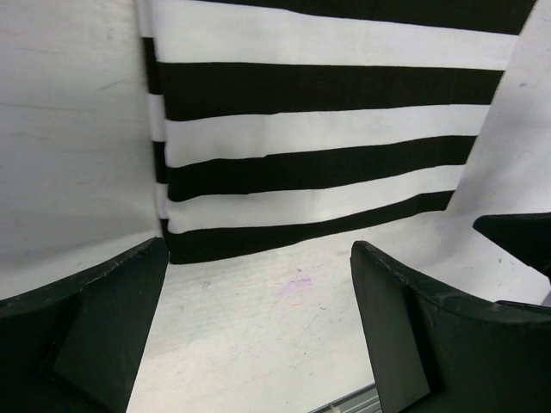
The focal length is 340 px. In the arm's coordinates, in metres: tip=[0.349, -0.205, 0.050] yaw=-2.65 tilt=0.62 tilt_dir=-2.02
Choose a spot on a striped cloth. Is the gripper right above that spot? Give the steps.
Striped cloth: at (308, 120)
Going straight down, the gripper lands at: (224, 211)
Offset right in the picture ≈ 0.047 m
Offset up in the picture ≈ 0.042 m
Picture right, in the arm's axes = (cos(yaw), sin(yaw)) = (cos(-2.65), sin(-2.65)) = (-0.882, -0.472)
Picture up, in the arm's axes = (-sin(yaw), cos(yaw)) = (0.472, -0.882)
Move = offset right × picture right + offset up × picture up = 0.047 × (-0.882, -0.472) + 0.042 × (0.472, -0.882) = (-0.022, -0.059) m
Goal = tip + move = (0.349, -0.205) + (-0.022, -0.059) = (0.327, -0.264) m
Distance to move = √((-0.022)² + (-0.059)²) = 0.063 m
Lined up (within 0.02 m)? 0.063 ≥ 0.02, so no
